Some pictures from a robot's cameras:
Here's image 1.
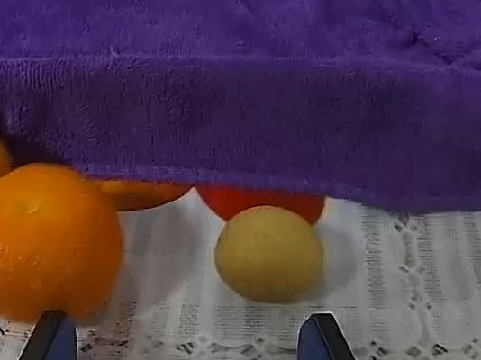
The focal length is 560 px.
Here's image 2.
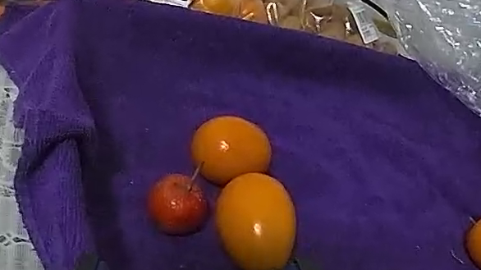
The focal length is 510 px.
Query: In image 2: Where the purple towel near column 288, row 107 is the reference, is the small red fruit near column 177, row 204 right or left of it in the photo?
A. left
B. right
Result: A. left
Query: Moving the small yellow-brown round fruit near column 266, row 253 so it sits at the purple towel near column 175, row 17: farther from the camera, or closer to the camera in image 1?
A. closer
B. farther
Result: B. farther
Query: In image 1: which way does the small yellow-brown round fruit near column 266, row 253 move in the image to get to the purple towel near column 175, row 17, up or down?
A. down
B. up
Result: B. up
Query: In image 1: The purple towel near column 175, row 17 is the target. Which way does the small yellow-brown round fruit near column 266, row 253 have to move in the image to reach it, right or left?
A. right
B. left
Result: B. left
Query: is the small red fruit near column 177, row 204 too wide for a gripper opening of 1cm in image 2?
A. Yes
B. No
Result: A. Yes
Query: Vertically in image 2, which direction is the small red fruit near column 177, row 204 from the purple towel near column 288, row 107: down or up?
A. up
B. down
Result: B. down
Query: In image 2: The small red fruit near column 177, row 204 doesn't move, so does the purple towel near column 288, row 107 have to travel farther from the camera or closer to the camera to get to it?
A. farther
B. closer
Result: B. closer
